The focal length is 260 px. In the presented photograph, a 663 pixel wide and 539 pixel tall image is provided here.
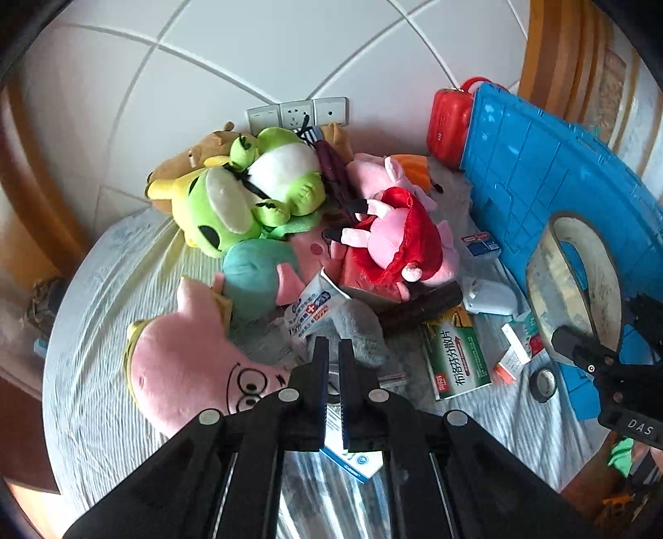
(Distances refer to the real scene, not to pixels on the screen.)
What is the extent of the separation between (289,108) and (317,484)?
0.737 meters

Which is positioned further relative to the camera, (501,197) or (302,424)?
(501,197)

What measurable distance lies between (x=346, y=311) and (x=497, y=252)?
1.108 ft

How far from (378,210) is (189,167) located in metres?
0.412

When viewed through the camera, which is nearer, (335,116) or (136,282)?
(136,282)

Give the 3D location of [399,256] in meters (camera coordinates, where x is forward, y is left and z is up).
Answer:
(0.266, -0.073, 0.026)

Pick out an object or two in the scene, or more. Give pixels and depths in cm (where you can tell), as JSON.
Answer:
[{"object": "grey plush", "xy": [357, 327], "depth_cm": 27.9}, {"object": "pink star plush", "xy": [178, 364], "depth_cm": 21.6}, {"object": "black tape roll", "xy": [542, 383]}, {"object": "red case", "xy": [450, 125], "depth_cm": 51.7}, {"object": "green medicine box", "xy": [456, 356], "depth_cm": 31.2}, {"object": "white-blue box", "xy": [357, 460], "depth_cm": 24.1}]

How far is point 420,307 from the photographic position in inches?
12.86

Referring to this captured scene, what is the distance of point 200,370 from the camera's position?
0.734 ft

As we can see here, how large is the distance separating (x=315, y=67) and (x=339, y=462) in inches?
29.68

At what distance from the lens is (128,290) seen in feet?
1.319

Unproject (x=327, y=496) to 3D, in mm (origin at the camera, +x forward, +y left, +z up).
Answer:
(227, 4, -261)

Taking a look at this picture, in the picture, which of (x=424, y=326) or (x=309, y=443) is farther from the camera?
(x=424, y=326)

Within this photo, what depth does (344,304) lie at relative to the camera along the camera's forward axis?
30.0 centimetres

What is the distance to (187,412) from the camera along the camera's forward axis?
8.04 inches

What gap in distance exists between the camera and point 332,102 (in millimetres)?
535

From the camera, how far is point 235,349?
0.270 metres

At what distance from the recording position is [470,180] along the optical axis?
42.1 centimetres
